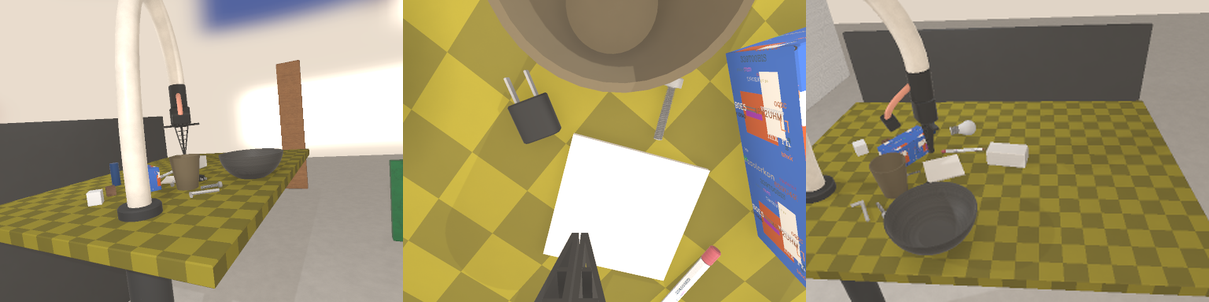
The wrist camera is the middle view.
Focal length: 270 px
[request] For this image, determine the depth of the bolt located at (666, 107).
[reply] 16.8 cm
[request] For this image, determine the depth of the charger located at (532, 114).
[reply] 15.9 cm
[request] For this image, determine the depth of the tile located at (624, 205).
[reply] 19.1 cm
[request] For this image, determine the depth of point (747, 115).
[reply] 16.1 cm
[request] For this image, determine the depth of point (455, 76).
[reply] 16.8 cm
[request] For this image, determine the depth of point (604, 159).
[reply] 18.1 cm
